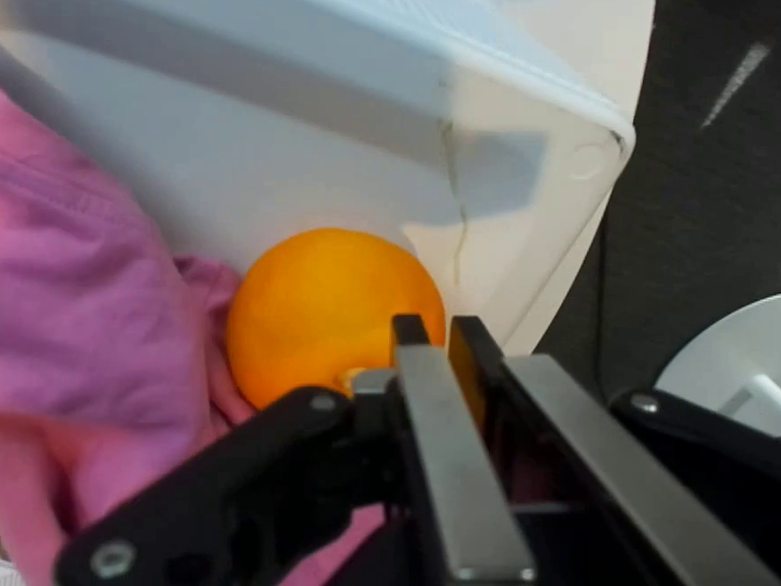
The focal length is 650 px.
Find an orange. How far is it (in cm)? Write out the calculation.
Position in the image: (319, 301)
Opposite edges: (228, 362), (420, 263)
Span in pixels = √((420 − 228)² + (362 − 263)²) = 216 px
Real span ≈ 8.0 cm
Distance = focal length × real span / span in pixels = 650 × 8.0 / 216 = 24.1 cm
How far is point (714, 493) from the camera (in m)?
0.108
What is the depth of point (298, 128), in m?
0.215
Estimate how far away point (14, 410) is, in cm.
18.9
